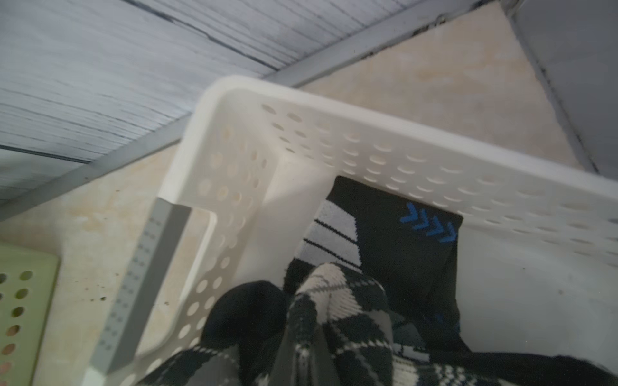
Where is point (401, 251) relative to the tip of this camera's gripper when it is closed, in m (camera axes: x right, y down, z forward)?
(0.061, -0.023, 0.042)

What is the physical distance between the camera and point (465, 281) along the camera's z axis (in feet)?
0.48

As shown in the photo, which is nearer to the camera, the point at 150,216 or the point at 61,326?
the point at 150,216

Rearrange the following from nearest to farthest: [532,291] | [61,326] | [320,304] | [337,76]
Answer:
[320,304], [532,291], [337,76], [61,326]

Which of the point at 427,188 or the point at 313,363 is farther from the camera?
the point at 427,188

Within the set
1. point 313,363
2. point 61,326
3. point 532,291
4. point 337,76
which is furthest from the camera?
point 61,326

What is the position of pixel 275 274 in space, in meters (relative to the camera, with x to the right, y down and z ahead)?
(-0.024, 0.052, 0.174)

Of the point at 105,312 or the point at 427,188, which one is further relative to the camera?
the point at 105,312

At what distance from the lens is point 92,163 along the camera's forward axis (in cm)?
23.8

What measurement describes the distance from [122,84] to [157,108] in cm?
2.9

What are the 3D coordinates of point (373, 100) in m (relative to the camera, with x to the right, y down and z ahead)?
(0.056, -0.080, 0.176)

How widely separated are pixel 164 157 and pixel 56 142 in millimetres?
95

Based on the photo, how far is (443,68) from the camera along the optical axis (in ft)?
0.55

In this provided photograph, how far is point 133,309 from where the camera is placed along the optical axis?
10.0 centimetres

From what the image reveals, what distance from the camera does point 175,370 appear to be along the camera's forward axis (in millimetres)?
93

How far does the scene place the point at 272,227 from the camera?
0.587 feet

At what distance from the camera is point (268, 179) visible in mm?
177

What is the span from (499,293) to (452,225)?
5.4 centimetres

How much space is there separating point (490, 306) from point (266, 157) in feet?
0.59

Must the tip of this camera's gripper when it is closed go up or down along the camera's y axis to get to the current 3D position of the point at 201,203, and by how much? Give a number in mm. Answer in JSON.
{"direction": "up", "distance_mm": 52}

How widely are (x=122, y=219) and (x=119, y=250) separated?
0.093 ft

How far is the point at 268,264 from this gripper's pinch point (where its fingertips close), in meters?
0.09

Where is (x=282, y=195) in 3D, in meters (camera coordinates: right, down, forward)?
(-0.019, -0.007, 0.180)

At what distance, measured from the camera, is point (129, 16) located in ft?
0.42

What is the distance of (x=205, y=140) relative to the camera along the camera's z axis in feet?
0.34

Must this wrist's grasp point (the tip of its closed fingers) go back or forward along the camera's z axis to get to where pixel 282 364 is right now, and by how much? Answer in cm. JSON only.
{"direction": "back", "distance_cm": 3.1}

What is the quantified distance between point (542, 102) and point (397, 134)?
148mm
